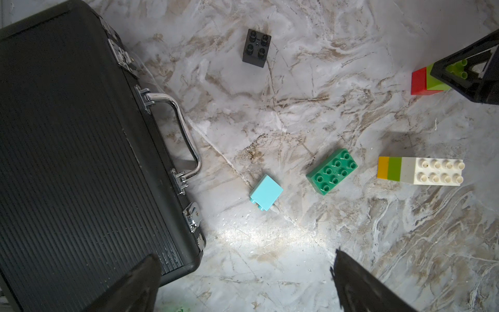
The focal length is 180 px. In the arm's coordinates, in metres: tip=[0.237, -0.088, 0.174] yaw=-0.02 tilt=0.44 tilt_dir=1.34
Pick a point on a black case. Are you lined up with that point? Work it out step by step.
Black case: pixel (96, 206)
Spot straight below the gripper: (236, 193)
Offset right in the picture ≈ -0.152 m
Offset up in the picture ≈ 0.005 m (measured in the arm's xy plane; from this camera angle, the point appears below the landing spot)
Picture right, in the arm's axes = (cos(yaw), sin(yaw)) = (cos(-0.02), sin(-0.02)) = (1.000, -0.020)
Picture up, in the arm's axes = (-sin(yaw), cos(yaw)) = (0.020, 1.000)
Move = offset right · picture right + offset up · picture up = -0.152 · (1.000, -0.020) + 0.005 · (0.020, 1.000) = (-0.152, 0.008) m
New position = tip + move = (0.237, -0.088) + (-0.152, 0.008) = (0.085, -0.080) m
Length of the move = √((-0.152)² + 0.008²) = 0.152 m
Lined up (within 0.02 m)? 0.152 ≥ 0.02, so no
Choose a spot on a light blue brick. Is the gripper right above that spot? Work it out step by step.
Light blue brick: pixel (267, 190)
Spot straight below the gripper: (236, 193)
Offset right in the picture ≈ 0.044 m
Offset up in the picture ≈ 0.008 m
Picture right, in the arm's axes = (cos(yaw), sin(yaw)) = (cos(-0.02), sin(-0.02)) = (1.000, -0.020)
Picture up, in the arm's axes = (-sin(yaw), cos(yaw)) = (0.020, 1.000)
Move = offset right · picture right + offset up · picture up = 0.044 · (1.000, -0.020) + 0.008 · (0.020, 1.000) = (0.044, 0.007) m
New position = tip + move = (0.237, -0.088) + (0.044, 0.007) = (0.281, -0.081) m
Length of the move = √(0.044² + 0.007²) = 0.045 m
Lined up (within 0.02 m)? 0.045 ≥ 0.02, so no
